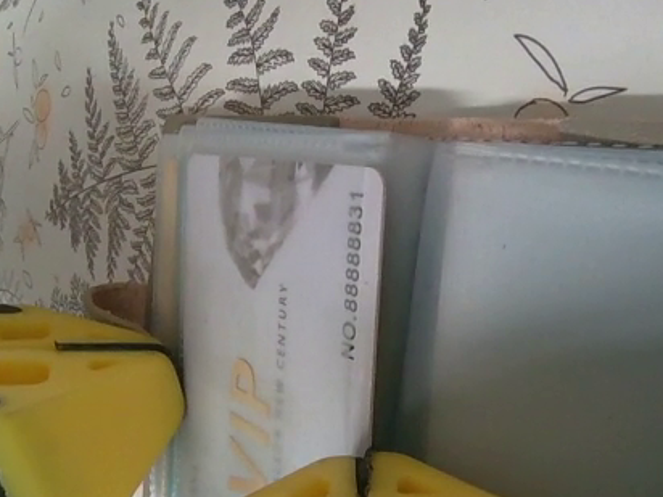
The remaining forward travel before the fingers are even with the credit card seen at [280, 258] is 24mm.
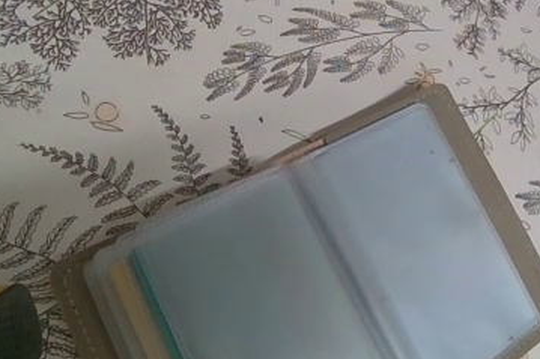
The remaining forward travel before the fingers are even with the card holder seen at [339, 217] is 94mm.
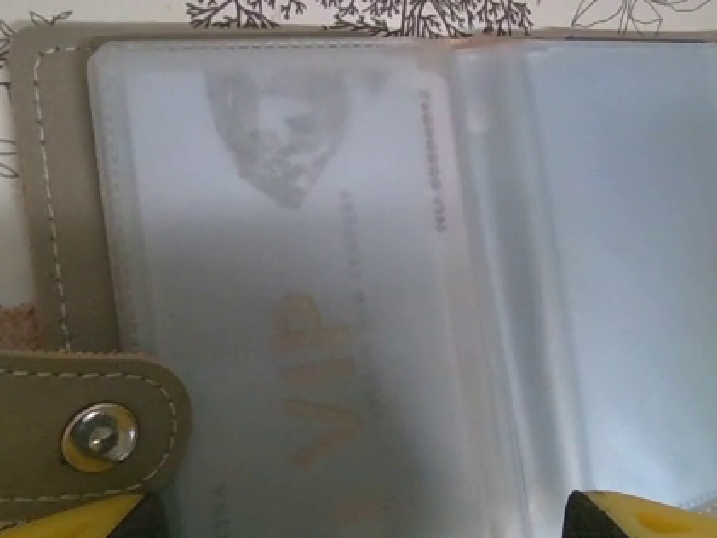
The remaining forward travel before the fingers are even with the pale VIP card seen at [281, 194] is 36mm.
